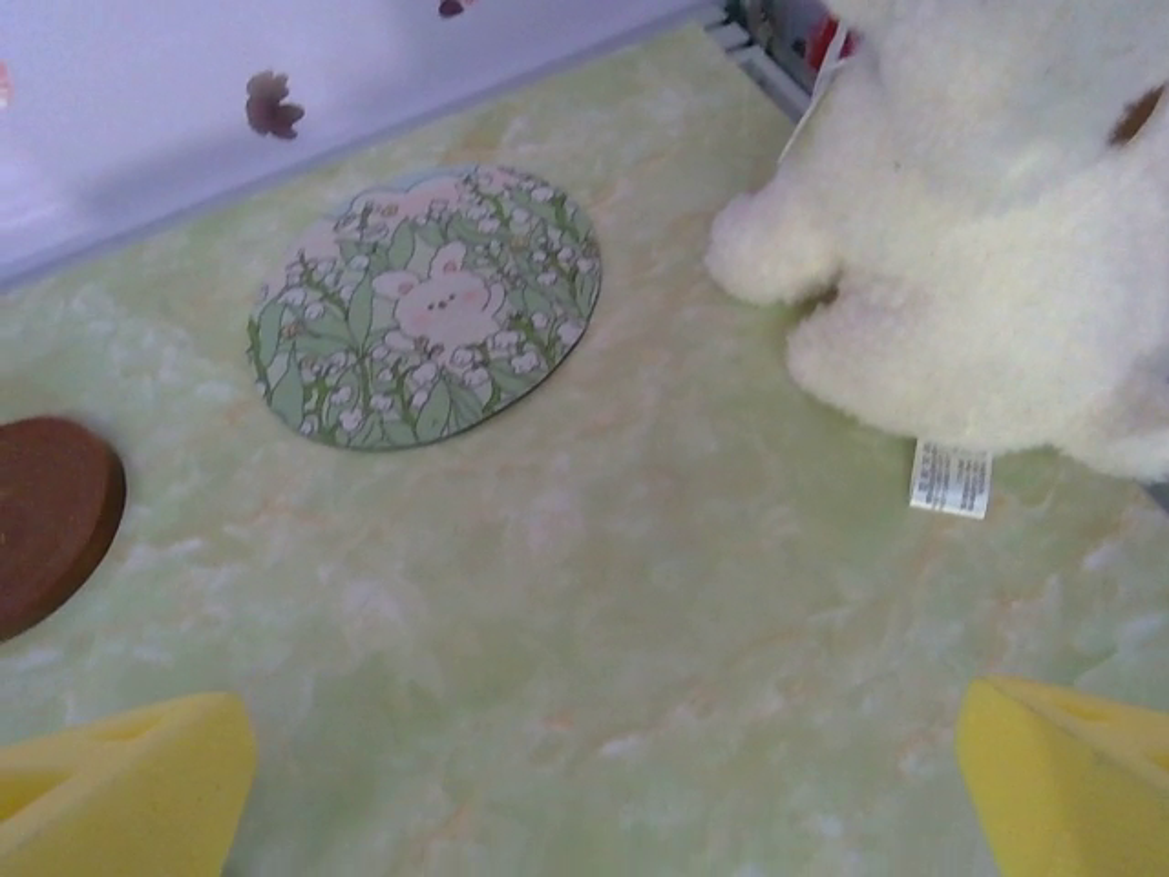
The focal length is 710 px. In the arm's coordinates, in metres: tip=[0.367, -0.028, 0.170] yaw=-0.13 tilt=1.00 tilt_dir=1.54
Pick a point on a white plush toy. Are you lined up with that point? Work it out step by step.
White plush toy: pixel (987, 240)
Going straight down, the gripper lands at: (686, 814)
Gap right in the picture ≈ 0.105 m
Gap up in the picture ≈ 0.138 m
Picture right, in the arm's axes = (cos(yaw), sin(yaw)) = (cos(-0.13), sin(-0.13)) = (0.992, -0.130)
Picture up, in the arm's axes = (-sin(yaw), cos(yaw)) = (0.130, 0.992)
Move = gap right × picture right + gap up × picture up = 0.105 × (0.992, -0.130) + 0.138 × (0.130, 0.992) = (0.122, 0.123) m
New position = tip + move = (0.367, -0.028) + (0.122, 0.123) = (0.489, 0.095) m
Distance to move = √(0.122² + 0.123²) = 0.173 m
Lined up (within 0.02 m)? 0.173 ≥ 0.02, so no
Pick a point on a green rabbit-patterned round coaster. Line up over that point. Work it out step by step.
Green rabbit-patterned round coaster: pixel (424, 302)
Going straight down, the gripper lands at: (686, 814)
Gap right in the picture ≈ -0.108 m
Gap up in the picture ≈ 0.228 m
Picture right, in the arm's axes = (cos(yaw), sin(yaw)) = (cos(-0.13), sin(-0.13)) = (0.992, -0.130)
Picture up, in the arm's axes = (-sin(yaw), cos(yaw)) = (0.130, 0.992)
Move = gap right × picture right + gap up × picture up = -0.108 × (0.992, -0.130) + 0.228 × (0.130, 0.992) = (-0.077, 0.240) m
New position = tip + move = (0.367, -0.028) + (-0.077, 0.240) = (0.290, 0.212) m
Distance to move = √((-0.077)² + 0.240²) = 0.252 m
Lined up already (within 0.02 m)? 0.252 ≥ 0.02, so no
